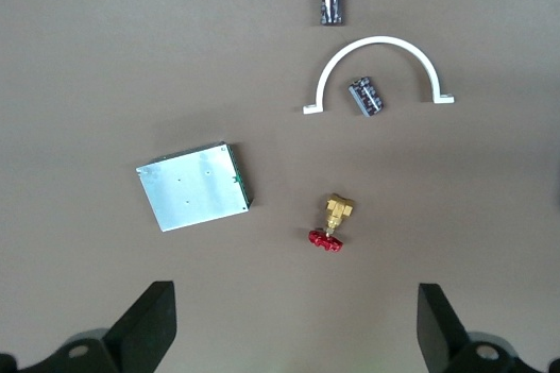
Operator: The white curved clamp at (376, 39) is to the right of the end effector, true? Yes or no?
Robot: Yes
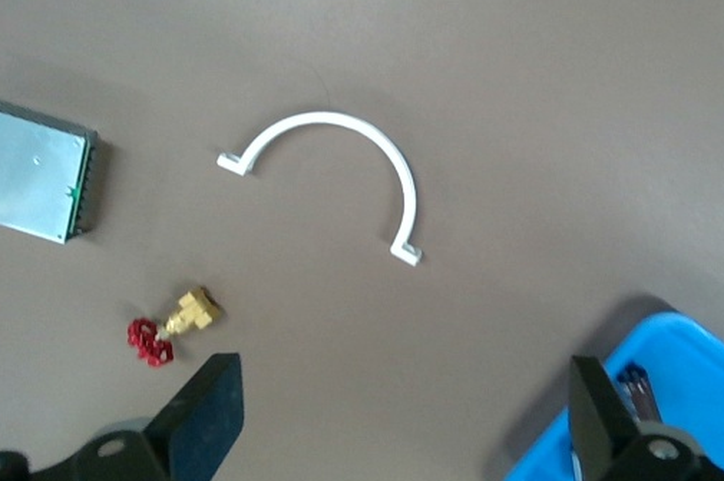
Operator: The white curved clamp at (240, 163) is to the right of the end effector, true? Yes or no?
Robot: No
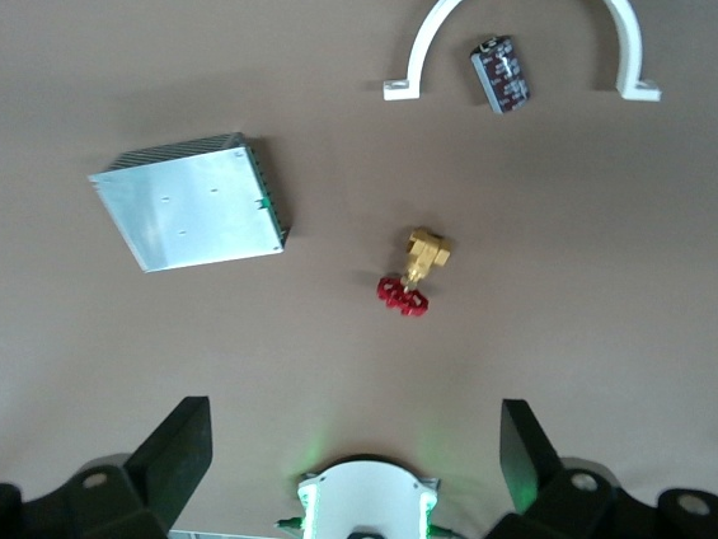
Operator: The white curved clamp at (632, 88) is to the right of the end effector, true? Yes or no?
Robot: Yes
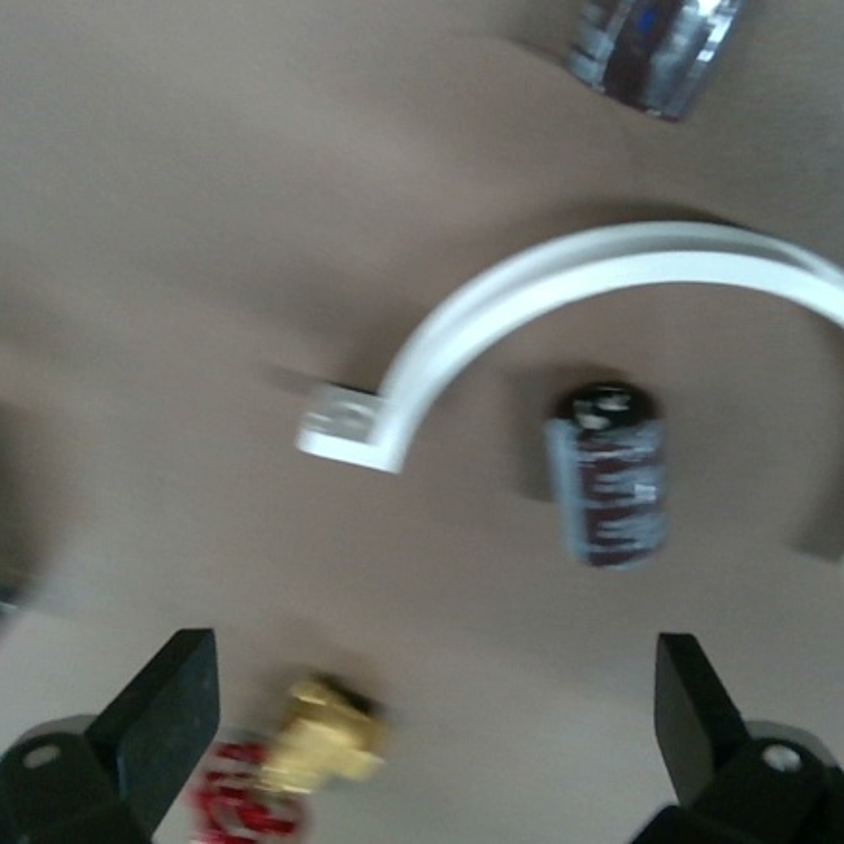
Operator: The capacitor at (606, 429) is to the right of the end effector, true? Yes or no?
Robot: Yes
